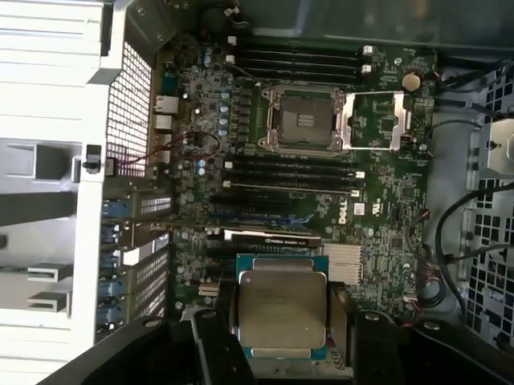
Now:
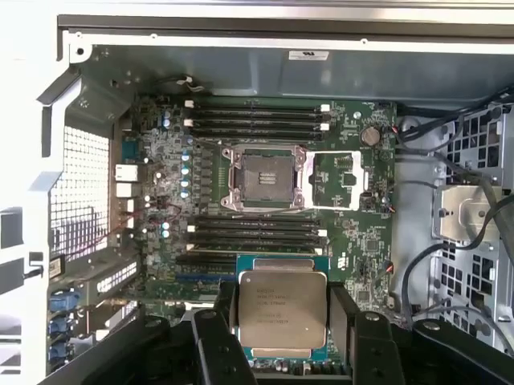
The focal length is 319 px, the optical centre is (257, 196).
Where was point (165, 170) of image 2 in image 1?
[202, 108]
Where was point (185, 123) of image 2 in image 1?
[228, 59]
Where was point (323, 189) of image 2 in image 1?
[360, 134]
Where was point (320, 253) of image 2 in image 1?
[356, 195]
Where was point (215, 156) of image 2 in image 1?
[254, 95]
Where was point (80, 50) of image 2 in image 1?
out of view
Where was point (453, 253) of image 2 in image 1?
[490, 201]
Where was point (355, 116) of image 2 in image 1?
[395, 62]
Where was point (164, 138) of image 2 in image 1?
[203, 76]
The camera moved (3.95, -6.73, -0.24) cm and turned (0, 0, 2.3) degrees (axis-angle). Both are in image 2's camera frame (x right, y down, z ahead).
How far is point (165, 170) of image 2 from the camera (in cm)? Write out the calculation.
Match in image 1: (202, 108)
Lens distortion: small
Corrected for the turn = (202, 108) rotated by (0, 0, -2.3) degrees = (199, 110)
Disparity in y = 110 − 170 = -60 px
Pixels from centre = 110 − 196 = -86 px
Depth = (focal length × move down − pixels from centre × move ahead) / disparity = (319 × (-6.73) − (-86) × (-0.24)) / (-60) = (-2146.87 − 20.64) / (-60) = -2167.51 / (-60) = 36.1 cm
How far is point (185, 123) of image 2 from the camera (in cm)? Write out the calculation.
Match in image 1: (228, 59)
Lens distortion: small
Corrected for the turn = (228, 59) rotated by (0, 0, -2.3) degrees = (223, 60)
Disparity in y = 60 − 123 = -63 px
Pixels from centre = 60 − 196 = -136 px
Depth = (focal length × move down − pixels from centre × move ahead) / disparity = (319 × (-6.73) − (-136) × (-0.24)) / (-63) = (-2146.87 − 32.64) / (-63) = -2179.51 / (-63) = 34.6 cm
